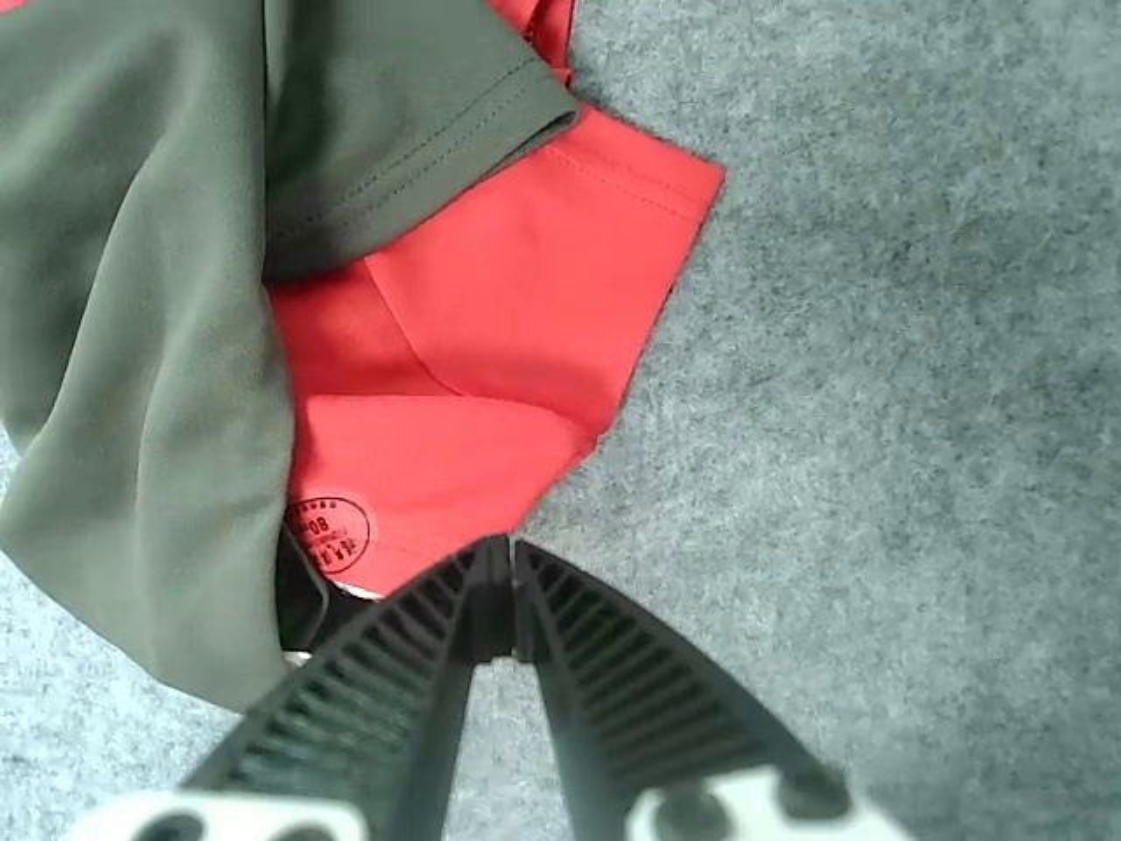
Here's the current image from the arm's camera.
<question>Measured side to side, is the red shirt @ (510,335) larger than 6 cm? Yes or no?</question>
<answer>Yes.</answer>
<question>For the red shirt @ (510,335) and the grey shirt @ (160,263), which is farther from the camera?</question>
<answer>The red shirt.</answer>
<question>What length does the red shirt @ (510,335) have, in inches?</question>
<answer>Around 5.3 in.</answer>
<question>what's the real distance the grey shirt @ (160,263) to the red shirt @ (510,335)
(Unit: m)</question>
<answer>Around 0.095 m.</answer>
